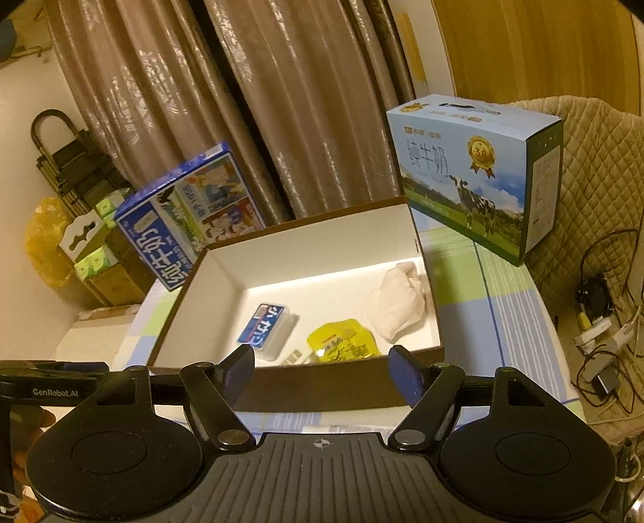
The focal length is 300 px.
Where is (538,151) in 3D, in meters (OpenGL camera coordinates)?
(0.266, 0.156, -0.275)

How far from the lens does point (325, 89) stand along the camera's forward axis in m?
1.203

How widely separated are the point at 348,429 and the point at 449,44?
0.612 m

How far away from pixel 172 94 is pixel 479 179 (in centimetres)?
157.0

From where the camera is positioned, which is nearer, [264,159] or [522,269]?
[522,269]

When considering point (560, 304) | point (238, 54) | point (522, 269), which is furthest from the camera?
point (238, 54)

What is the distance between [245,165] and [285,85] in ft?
1.539

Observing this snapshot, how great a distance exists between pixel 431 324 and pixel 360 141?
49.15 inches

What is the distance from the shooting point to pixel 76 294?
4.424 feet

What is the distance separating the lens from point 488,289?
38.5cm

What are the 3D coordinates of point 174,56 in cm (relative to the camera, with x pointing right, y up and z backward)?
(-74.1, 111.2, -106.4)

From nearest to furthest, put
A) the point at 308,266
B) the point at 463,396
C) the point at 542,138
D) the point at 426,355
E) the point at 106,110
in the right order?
1. the point at 463,396
2. the point at 426,355
3. the point at 542,138
4. the point at 308,266
5. the point at 106,110

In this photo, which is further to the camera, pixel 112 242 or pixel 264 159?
pixel 264 159

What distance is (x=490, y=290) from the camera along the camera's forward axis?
382 millimetres

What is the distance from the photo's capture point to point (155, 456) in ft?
0.151

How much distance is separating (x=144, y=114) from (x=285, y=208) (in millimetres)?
1027

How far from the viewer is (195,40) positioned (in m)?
0.985

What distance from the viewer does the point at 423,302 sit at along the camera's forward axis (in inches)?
14.65

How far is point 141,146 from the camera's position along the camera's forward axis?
4.810ft

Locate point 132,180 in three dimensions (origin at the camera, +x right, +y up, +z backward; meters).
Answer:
(-1.281, 0.660, -1.665)

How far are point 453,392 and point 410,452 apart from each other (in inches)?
1.16

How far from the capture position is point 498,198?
353mm

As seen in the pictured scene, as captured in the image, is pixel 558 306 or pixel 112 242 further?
pixel 112 242
